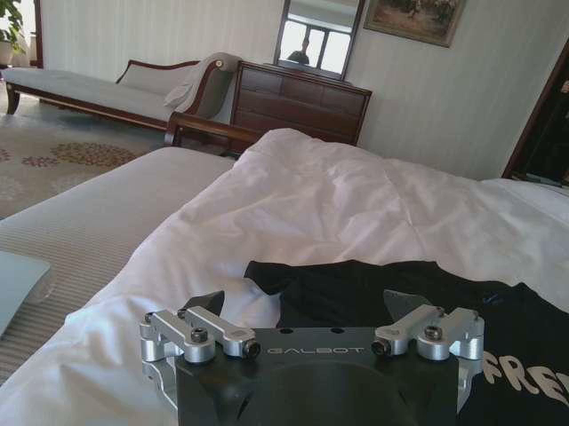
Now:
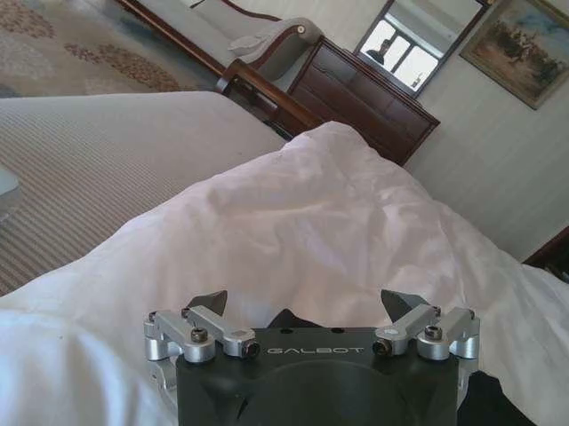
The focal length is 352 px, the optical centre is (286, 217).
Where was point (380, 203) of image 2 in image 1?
[330, 178]
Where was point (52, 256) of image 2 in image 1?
hidden
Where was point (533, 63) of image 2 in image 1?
[429, 9]
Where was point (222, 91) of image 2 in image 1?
[172, 144]
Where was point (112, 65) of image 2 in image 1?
[69, 160]
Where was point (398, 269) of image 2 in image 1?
[349, 219]
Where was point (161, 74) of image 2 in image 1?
[114, 150]
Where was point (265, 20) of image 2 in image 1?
[186, 67]
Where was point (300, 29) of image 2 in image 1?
[219, 63]
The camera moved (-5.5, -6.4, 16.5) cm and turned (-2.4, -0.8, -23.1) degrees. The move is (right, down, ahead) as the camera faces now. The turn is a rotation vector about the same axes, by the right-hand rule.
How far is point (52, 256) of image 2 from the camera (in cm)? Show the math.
In image 1: hidden, so can't triangulate
Depth by eye ~ 45.2 cm
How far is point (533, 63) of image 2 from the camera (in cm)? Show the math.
In image 1: (429, 9)
Lens distortion: small
Without the rotation = (429, 9) rotated by (2.4, 0.8, 23.1) degrees = (513, 64)
Parallax in x = 513 - 533 = -20 px
Pixels from centre = 513 - 286 = 227 px
Depth = (focal length * move right - pixels from centre * move ahead) / parallax = (352 * (-5.5) - 227 * 16.5) / (-20) = (-1936 - 3745.5) / (-20) = -5681.5 / (-20) = 284.1 cm
